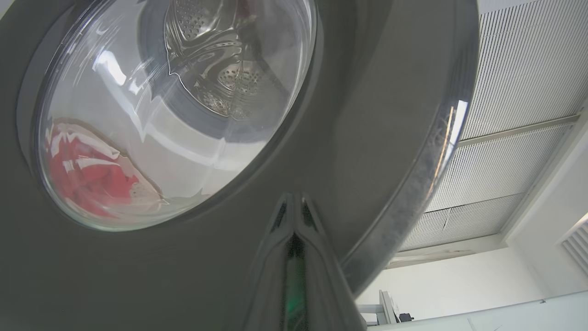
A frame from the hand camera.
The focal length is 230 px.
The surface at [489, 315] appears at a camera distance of 1.21 metres.
